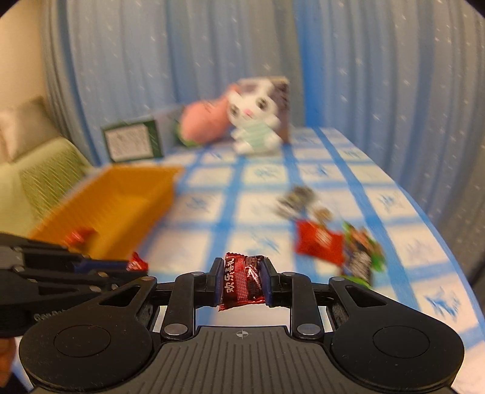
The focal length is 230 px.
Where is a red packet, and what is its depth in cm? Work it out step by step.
Pixel: (315, 241)
Edge pixels: (315, 257), (324, 227)
Size in pixels = √((324 − 315)² + (257 − 227)²) = 31 px
True size ≈ 3.9 cm
Distance from the camera = focal length × true size / size in pixels = 230 × 3.9 / 31 = 28.9 cm
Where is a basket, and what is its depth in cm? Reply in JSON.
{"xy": [123, 203], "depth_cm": 43.6}
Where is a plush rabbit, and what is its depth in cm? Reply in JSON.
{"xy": [251, 111], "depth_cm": 51.2}
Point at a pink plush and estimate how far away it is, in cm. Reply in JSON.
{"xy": [204, 121], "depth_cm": 61.0}
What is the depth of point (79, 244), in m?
0.310
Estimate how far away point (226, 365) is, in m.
0.044
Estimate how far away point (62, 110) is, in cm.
107.2
